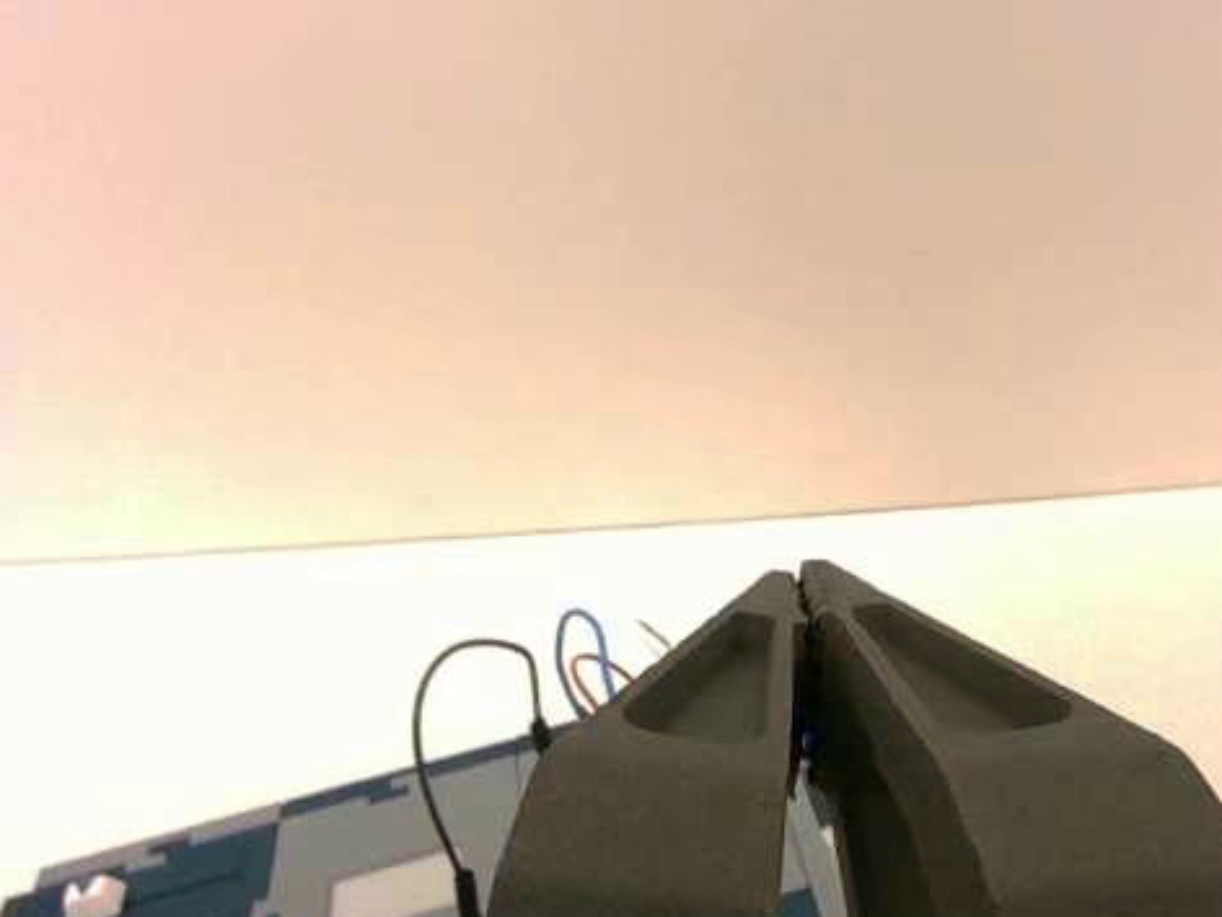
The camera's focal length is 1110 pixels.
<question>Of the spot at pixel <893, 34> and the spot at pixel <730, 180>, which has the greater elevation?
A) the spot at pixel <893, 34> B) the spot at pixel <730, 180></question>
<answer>A)</answer>
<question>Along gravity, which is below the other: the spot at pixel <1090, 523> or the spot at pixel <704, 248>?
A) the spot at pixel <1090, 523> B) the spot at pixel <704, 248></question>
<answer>A)</answer>
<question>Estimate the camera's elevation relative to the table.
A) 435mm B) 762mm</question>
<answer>A)</answer>
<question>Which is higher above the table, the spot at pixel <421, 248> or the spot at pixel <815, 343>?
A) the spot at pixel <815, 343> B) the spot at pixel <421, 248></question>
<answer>B)</answer>
